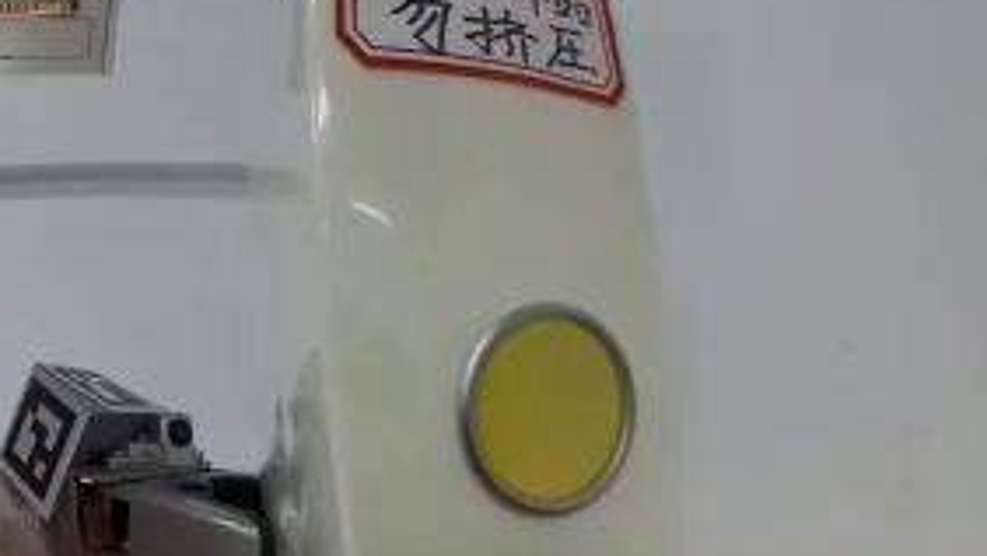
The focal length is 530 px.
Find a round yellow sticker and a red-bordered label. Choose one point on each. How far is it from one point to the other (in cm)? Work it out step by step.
Round yellow sticker: pixel (547, 407), depth ~ 9.0 cm
Red-bordered label: pixel (481, 5), depth ~ 9.3 cm
Offset across the image ~ 7.7 cm
Depth offset = 9.3 - 9.0 = 0.3 cm
Straight-line distance = sqrt(offset across the image**2 + depth offset**2) = sqrt(7.7**2 + 0.3**2) = 7.7 cm
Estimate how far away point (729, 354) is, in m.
0.41
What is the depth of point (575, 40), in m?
0.10
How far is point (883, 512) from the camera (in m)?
0.32
